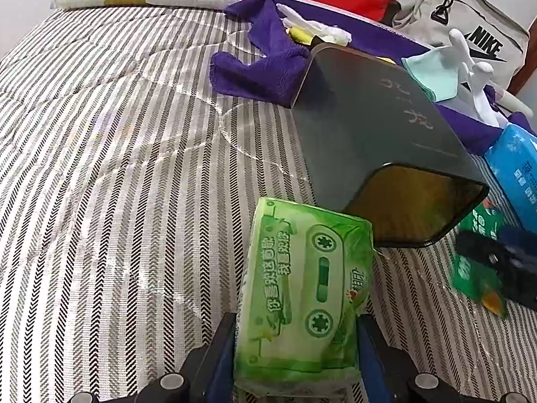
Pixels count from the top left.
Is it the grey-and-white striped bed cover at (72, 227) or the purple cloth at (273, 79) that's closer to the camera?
the grey-and-white striped bed cover
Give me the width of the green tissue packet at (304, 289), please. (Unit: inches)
1.8 inches
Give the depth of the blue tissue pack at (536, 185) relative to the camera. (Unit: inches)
9.4 inches
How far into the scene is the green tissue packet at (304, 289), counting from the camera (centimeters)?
11.0 centimeters
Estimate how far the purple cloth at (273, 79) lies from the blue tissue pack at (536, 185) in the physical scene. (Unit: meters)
0.261 meters
